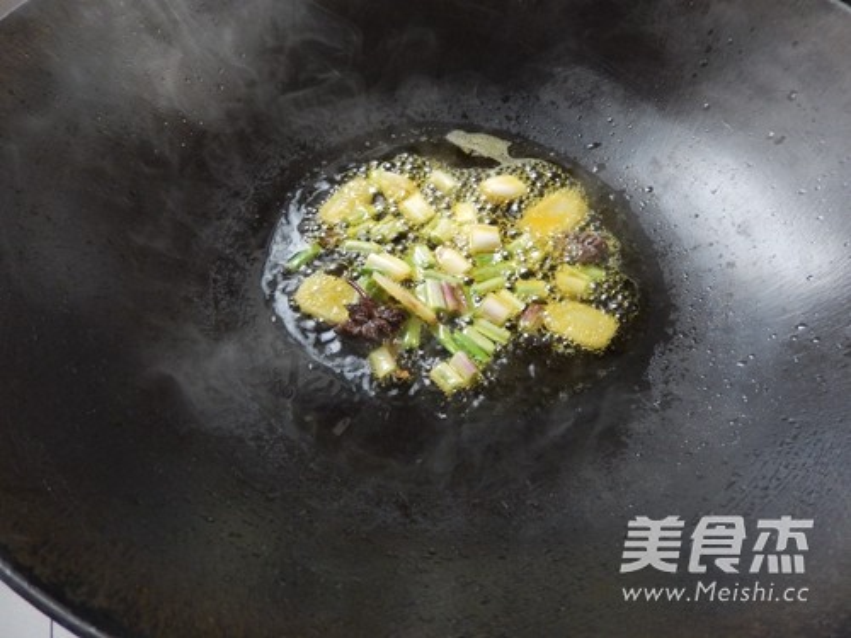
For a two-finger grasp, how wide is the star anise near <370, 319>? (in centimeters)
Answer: Roughly 2.4 cm.
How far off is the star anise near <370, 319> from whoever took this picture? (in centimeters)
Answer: Close to 56.5 cm.
